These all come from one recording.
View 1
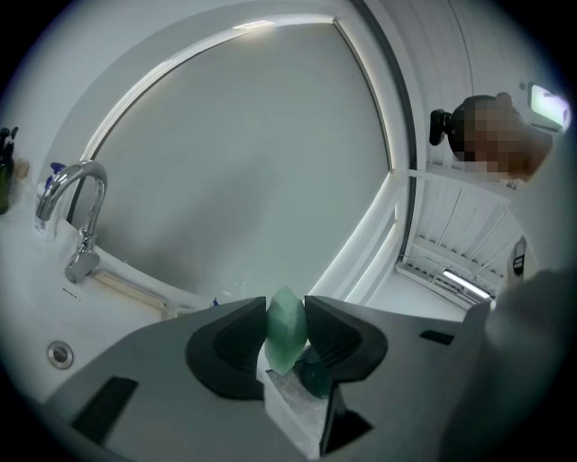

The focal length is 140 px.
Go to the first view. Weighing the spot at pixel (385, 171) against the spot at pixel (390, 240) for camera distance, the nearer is the spot at pixel (385, 171).
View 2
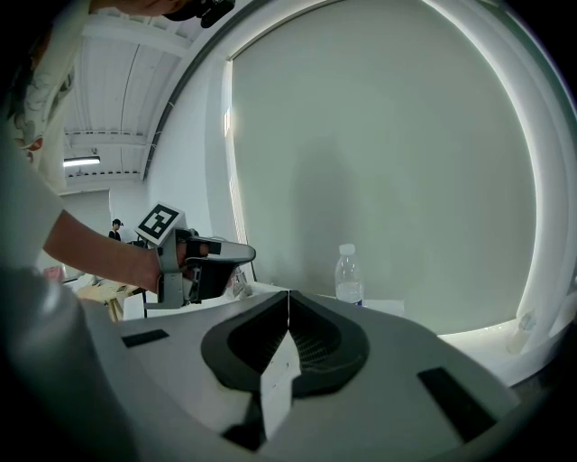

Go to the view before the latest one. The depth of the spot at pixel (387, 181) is 4.2 feet.
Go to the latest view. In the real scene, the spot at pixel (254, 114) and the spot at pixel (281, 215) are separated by 2.0 feet, point to point.
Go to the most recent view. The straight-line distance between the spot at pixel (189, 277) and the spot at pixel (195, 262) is 0.1 feet.
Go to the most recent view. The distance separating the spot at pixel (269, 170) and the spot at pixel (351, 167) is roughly 1.3 feet.
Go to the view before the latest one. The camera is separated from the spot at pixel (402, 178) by 4.0 feet.
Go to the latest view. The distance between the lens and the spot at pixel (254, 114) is 2.1 feet.
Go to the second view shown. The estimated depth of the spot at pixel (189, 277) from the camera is 0.6 feet.
